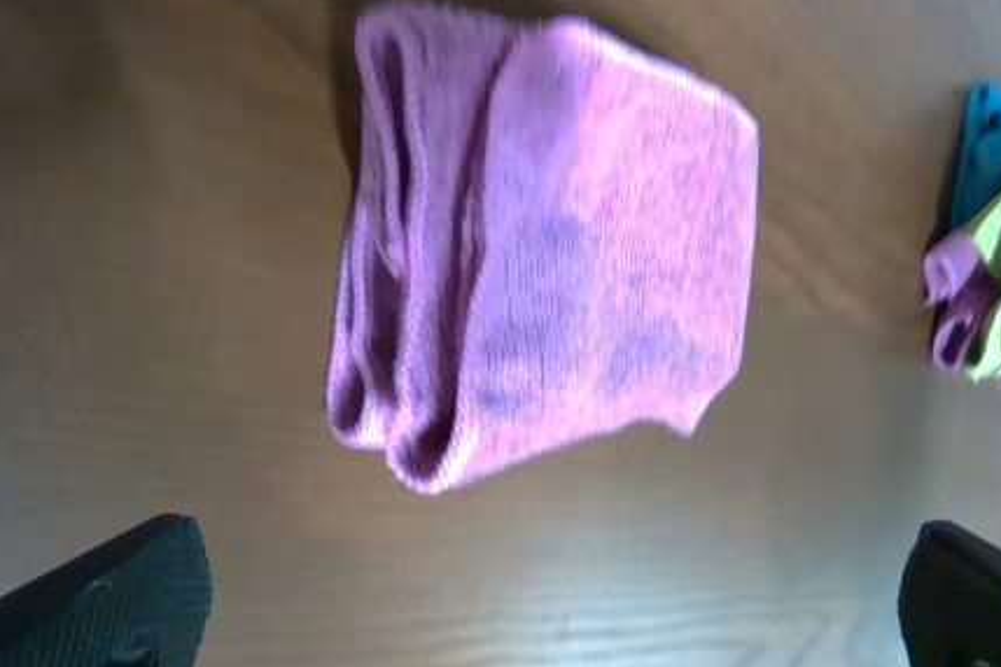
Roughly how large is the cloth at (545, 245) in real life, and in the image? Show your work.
Physical size ~ 10.2 cm
Opposite edges: (529, 457), (564, 20)
Size in the image = sqrt((564 - 529)**2 + (457 - 20)**2) = 438 px
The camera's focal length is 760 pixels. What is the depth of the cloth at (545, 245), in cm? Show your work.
Distance = focal length * physical size / size in the image = 760 * 10.2 / 438 = 17.7 cm
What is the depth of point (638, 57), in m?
0.192
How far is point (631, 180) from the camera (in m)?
0.211
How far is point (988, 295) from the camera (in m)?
0.515
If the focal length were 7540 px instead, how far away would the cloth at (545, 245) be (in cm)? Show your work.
Distance = focal length * physical size / size in the image = 7540 * 10.2 / 438 = 175.6 cm
